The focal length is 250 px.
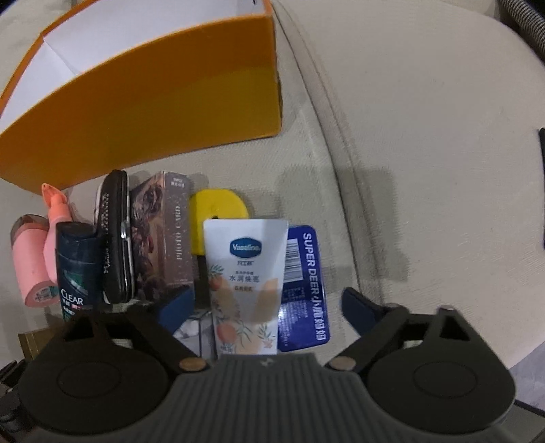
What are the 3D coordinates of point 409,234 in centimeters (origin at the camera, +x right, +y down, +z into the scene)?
(10.1, 0.4, 17.1)

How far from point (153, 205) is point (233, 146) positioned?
8.7cm

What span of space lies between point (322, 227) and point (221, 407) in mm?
151

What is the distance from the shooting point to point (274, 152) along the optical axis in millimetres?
198

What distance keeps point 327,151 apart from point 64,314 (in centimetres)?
24.5

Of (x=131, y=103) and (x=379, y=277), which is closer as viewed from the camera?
(x=131, y=103)

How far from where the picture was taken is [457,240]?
0.165 meters

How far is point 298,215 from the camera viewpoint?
18.4 centimetres

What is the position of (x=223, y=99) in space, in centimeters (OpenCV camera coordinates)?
(-3.3, -8.4, 14.7)

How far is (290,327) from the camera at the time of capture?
161 millimetres

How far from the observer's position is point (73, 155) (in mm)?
161

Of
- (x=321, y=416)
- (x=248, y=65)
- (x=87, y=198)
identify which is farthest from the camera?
(x=87, y=198)

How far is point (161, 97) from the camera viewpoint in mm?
134

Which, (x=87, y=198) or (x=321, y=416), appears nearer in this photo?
(x=321, y=416)

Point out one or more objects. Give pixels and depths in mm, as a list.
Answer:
- photo card box [164,235]: 146 mm
- black case [116,235]: 150 mm
- blue SUPER DEER pack [305,283]: 169 mm
- Vaseline tube [247,273]: 148 mm

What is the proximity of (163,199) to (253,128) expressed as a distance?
88mm

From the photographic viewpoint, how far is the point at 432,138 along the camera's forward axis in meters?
0.188

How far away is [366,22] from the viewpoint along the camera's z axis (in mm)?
240
